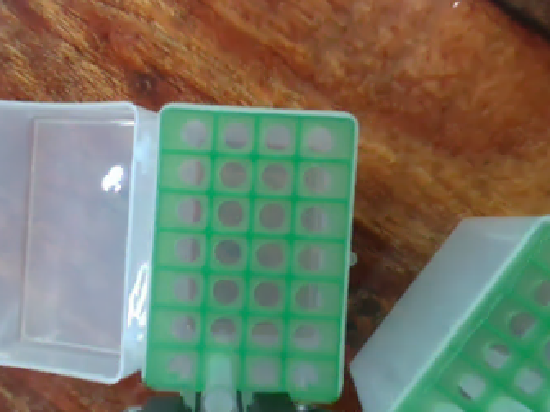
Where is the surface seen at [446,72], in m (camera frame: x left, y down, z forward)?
(-0.101, -0.079, 0.447)

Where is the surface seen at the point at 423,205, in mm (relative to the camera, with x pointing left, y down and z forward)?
(-89, -1, 450)

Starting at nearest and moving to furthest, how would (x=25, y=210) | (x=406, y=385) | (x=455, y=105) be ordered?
(x=406, y=385)
(x=25, y=210)
(x=455, y=105)

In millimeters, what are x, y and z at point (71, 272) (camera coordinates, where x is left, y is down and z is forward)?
(117, 38, 419)

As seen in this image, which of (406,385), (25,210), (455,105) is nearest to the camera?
(406,385)

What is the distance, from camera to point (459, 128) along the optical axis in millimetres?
448

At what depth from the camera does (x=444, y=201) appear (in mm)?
450

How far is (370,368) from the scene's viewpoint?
0.403 metres

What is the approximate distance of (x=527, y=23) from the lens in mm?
447

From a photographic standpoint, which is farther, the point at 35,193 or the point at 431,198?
the point at 431,198

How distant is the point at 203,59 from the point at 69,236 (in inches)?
5.19

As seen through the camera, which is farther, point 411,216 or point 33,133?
point 411,216

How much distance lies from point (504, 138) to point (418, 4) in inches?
3.73

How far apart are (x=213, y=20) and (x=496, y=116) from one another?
17.8cm

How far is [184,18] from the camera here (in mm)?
441

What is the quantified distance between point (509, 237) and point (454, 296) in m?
0.038

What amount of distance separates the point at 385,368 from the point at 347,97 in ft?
0.536

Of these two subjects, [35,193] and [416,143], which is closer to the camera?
[35,193]

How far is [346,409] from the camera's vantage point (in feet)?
1.473

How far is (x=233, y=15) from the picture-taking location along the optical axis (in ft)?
1.450

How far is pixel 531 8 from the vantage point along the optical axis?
0.447 meters

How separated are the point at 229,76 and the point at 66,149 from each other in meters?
0.106

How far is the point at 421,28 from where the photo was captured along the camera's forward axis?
0.445 meters
